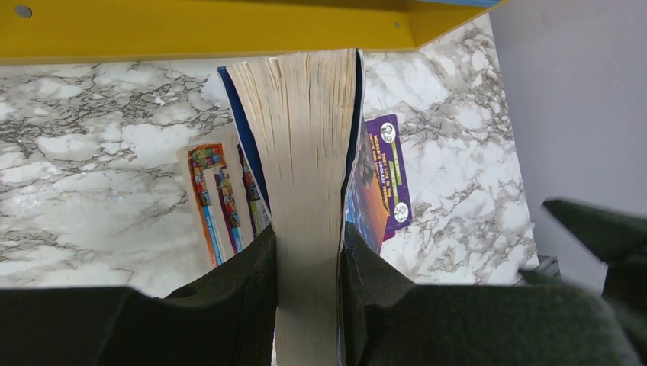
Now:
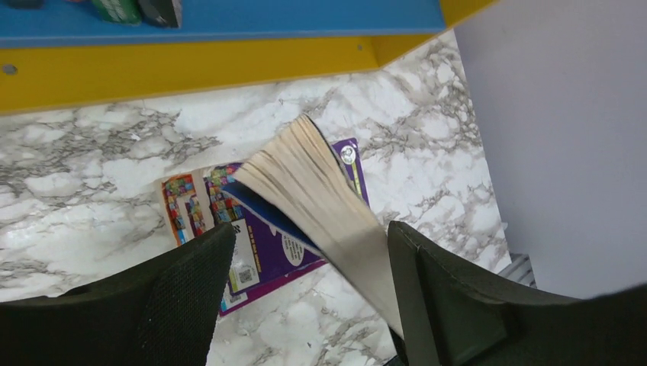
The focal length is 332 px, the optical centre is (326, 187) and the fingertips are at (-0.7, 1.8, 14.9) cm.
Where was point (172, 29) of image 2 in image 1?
out of view
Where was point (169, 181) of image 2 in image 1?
[196, 150]
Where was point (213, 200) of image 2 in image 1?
[246, 171]
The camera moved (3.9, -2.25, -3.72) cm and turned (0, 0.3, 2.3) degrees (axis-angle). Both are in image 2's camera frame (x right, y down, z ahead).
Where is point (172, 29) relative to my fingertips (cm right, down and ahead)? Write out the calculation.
In image 1: out of view, so can't triangulate
Depth by eye: about 24.2 cm
Right of the camera: about -11.4 cm
Down from the camera: about -11.7 cm
Offset = (right, down, depth) - fingertips = (-11.4, -11.7, 24.2) - (-0.7, 1.8, 14.9) = (-10.7, -13.5, 9.3) cm
Would closing now pinch that exact spot? no
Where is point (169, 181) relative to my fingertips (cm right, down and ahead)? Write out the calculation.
In image 1: (196, 150)
Lens distortion: small
Corrected for the turn = (196, 150) rotated by (0, -0.3, -2.3) degrees = (193, 155)
Disparity in y = 155 - 181 = -26 px
Pixels from centre = 155 - 187 = -32 px
Depth = (focal length * move down - pixels from centre * move ahead) / disparity = (332 * (-2.25) - (-32) * (-3.72)) / (-26) = (-747 - 119.04) / (-26) = -866.04 / (-26) = 33.3 cm
Right of the camera: about -15.9 cm
Down from the camera: about -0.6 cm
Offset = (right, down, depth) - fingertips = (-15.9, -0.6, 33.3) - (-0.7, 1.8, 14.9) = (-15.2, -2.4, 18.4) cm
Would closing now pinch that exact spot? no
